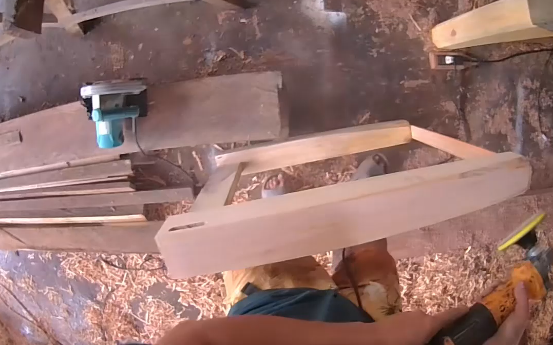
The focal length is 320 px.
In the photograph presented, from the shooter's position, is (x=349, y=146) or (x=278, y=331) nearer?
(x=278, y=331)

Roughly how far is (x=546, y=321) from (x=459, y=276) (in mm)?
955

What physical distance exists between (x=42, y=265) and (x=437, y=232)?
209.0 centimetres

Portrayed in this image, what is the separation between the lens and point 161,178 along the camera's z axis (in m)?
1.306

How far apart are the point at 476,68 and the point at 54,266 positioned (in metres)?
2.393

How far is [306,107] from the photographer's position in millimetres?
1225

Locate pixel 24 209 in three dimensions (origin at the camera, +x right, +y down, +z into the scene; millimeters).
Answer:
(-1323, 178, 1250)

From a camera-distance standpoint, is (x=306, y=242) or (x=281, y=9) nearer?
(x=306, y=242)

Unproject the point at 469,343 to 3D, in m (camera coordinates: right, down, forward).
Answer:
(0.286, 0.258, 0.356)

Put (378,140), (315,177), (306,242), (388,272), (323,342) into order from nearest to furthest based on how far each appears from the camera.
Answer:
(323,342)
(306,242)
(388,272)
(378,140)
(315,177)

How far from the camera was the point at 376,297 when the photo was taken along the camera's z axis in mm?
557

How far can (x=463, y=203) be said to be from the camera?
516 mm

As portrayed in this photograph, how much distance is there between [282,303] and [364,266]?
0.253 meters

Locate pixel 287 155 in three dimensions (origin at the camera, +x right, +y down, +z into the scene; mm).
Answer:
(40, -62, 1151)

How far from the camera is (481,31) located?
0.780 m

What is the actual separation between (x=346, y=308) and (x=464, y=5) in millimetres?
1379

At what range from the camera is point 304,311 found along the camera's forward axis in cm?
46.3

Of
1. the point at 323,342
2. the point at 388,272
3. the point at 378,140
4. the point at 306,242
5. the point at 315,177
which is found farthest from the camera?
the point at 315,177

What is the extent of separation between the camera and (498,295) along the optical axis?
357mm

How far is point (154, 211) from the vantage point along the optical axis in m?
1.292

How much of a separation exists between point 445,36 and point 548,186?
3.723 ft

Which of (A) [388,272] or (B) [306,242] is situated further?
(A) [388,272]

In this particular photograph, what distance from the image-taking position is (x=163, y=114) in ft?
3.171
